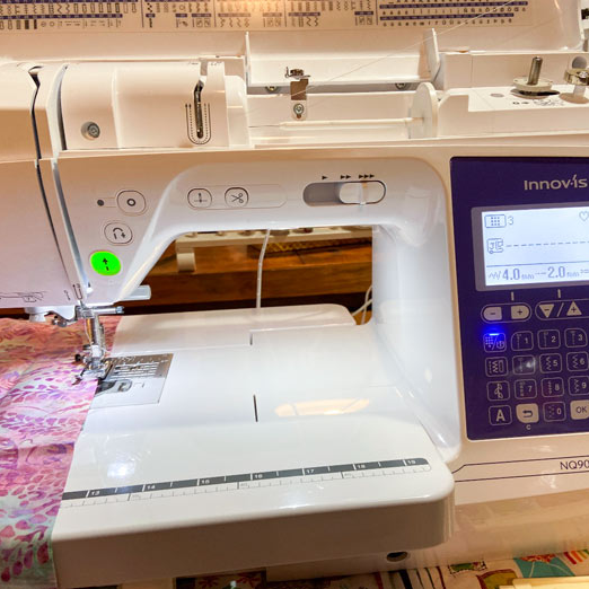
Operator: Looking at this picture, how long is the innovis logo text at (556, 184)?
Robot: around 0.036 m
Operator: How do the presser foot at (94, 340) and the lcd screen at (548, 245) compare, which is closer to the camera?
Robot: the lcd screen
